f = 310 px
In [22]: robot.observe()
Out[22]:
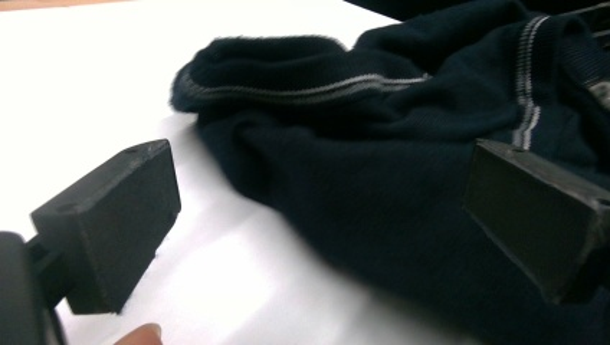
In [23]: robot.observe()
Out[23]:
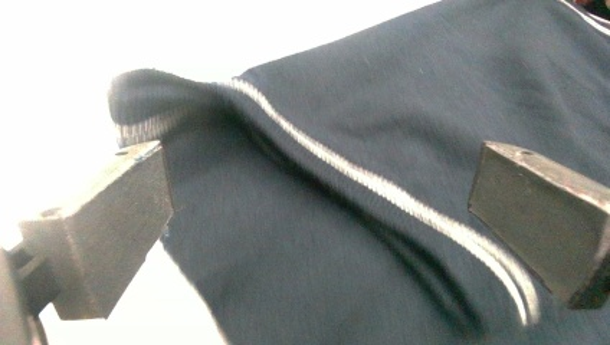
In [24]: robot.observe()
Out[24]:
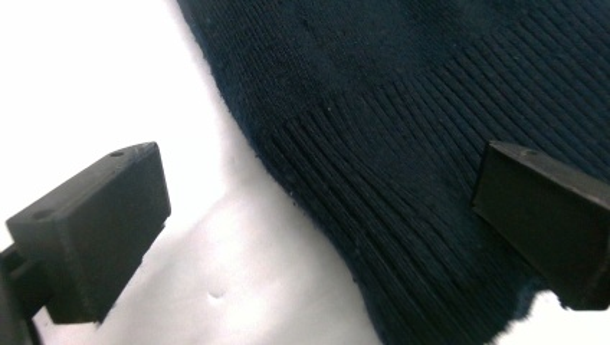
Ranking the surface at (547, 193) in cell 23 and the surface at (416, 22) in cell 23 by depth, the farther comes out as the surface at (416, 22) in cell 23.
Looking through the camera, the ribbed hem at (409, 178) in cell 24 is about 0.098 m away.
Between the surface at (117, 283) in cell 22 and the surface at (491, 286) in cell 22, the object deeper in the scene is the surface at (491, 286) in cell 22.
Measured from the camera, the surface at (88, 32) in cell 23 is 0.223 m away.
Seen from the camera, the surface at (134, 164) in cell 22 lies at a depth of 0.071 m.
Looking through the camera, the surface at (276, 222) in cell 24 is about 0.107 m away.
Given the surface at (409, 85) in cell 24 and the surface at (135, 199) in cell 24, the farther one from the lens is the surface at (409, 85) in cell 24.
